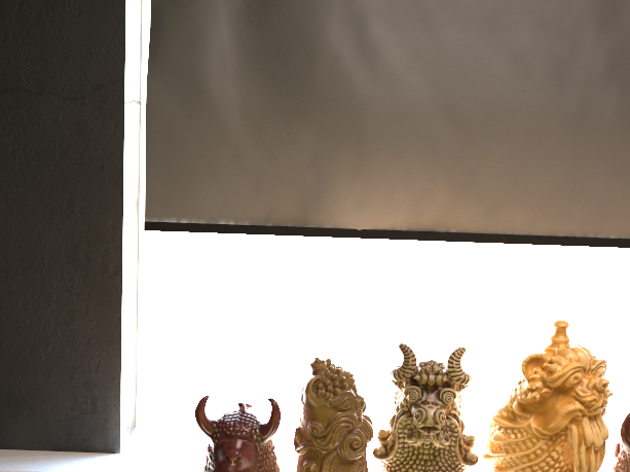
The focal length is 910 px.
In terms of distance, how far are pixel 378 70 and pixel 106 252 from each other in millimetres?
1037

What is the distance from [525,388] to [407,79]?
3.46 ft

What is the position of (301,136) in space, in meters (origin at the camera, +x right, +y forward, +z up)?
(-0.04, 2.85, 0.31)

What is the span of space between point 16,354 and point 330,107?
4.22 ft

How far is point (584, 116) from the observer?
9.37 feet

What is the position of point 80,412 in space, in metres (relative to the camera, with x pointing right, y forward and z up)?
(-0.77, 2.96, -0.58)

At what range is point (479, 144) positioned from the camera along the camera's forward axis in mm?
2866

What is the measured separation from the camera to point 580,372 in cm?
224

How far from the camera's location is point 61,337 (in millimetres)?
2931

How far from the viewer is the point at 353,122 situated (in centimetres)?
282

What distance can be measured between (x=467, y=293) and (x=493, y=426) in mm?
891

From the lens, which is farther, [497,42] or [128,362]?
[128,362]

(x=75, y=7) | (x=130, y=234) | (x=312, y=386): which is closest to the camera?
(x=312, y=386)

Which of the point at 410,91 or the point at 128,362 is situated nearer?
the point at 410,91

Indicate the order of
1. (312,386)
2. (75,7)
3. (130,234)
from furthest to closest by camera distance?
1. (130,234)
2. (75,7)
3. (312,386)

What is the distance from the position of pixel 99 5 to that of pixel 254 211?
80 centimetres

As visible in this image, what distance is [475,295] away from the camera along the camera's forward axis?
127 inches

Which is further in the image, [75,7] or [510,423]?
[75,7]

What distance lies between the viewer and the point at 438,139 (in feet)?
9.36

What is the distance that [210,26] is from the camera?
2823mm

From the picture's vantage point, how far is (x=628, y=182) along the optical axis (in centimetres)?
289

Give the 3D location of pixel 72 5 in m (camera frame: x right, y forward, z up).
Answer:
(-0.75, 2.81, 0.72)

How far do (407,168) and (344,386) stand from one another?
33.5 inches
